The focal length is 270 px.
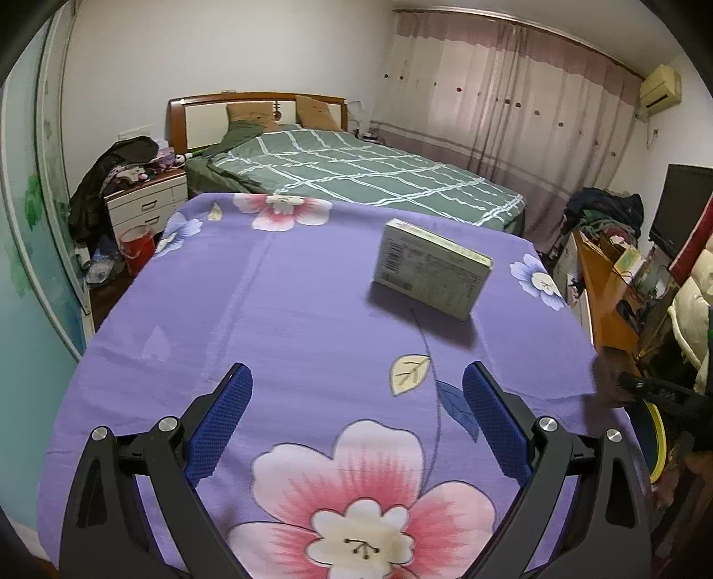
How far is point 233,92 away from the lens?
1.63 meters

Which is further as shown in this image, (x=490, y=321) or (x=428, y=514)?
(x=490, y=321)

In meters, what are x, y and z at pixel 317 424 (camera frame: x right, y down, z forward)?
(-0.025, 0.092, 0.176)

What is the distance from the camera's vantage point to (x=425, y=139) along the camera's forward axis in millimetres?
2767

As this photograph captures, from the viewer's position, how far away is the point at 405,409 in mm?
194

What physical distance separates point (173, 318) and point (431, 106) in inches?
131.90

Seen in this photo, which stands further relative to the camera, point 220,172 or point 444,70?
point 444,70

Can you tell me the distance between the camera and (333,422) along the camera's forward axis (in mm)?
179

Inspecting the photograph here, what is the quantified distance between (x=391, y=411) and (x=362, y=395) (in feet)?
0.08

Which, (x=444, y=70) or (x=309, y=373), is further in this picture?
(x=444, y=70)

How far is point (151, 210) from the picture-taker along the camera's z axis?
4.395ft

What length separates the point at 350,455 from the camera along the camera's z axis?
0.16m

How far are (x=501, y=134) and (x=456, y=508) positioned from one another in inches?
123.94

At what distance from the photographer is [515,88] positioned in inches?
73.30

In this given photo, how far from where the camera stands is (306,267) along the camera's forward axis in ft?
1.06

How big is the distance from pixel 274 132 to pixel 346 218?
184.8 cm

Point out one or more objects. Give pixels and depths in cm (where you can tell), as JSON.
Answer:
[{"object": "red bucket", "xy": [136, 249], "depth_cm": 121.1}, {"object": "green checked cover", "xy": [356, 173], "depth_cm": 138.3}, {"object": "green-and-white carton", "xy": [430, 269], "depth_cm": 27.4}, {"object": "nightstand", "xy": [147, 207], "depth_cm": 130.4}, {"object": "wooden desk", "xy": [606, 289]}]

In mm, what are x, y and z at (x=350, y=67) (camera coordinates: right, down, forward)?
(-34, -2525, 2295)
